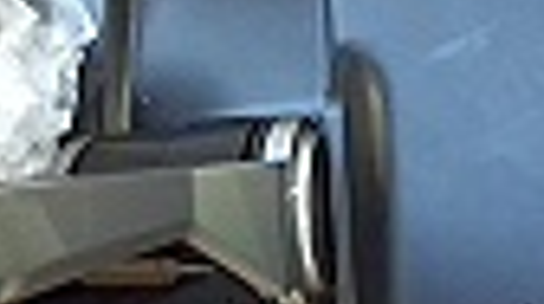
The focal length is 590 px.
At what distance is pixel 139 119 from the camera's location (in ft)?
1.578

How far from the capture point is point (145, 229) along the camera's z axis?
0.711ft

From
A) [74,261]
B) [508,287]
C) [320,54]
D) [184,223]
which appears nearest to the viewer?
[74,261]

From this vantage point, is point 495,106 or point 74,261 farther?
point 495,106

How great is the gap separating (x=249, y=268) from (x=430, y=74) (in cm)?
17.8

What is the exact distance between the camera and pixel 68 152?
382 mm

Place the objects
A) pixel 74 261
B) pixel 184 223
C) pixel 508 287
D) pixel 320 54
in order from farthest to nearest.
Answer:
pixel 320 54 → pixel 508 287 → pixel 184 223 → pixel 74 261

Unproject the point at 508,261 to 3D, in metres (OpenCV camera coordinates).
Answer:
(0.144, 0.067, 0.356)

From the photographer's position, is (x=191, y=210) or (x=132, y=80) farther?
(x=132, y=80)

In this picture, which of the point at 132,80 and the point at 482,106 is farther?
the point at 132,80

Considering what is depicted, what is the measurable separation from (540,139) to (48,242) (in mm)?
298

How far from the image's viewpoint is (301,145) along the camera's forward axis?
360mm

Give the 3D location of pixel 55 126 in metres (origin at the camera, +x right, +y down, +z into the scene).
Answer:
(-0.143, -0.017, 0.388)

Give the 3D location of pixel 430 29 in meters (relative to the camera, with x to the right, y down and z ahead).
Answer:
(0.103, -0.080, 0.383)

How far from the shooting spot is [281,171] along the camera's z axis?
1.125 feet

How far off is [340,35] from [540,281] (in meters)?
0.201

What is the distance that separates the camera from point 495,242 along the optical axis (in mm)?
359

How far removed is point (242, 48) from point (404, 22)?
0.420ft

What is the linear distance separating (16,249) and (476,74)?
0.987 ft

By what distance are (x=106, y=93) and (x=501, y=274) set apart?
1.055 ft

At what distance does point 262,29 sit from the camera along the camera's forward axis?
0.448m

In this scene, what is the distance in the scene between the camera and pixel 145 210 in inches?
8.58

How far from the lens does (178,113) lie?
1.534ft
